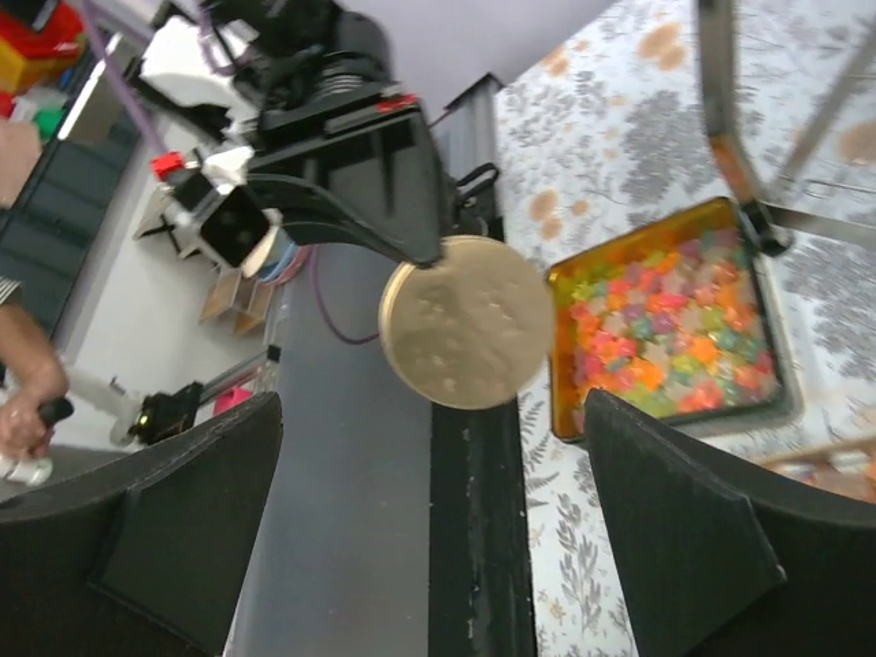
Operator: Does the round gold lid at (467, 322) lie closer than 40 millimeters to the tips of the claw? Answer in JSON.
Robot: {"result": false}
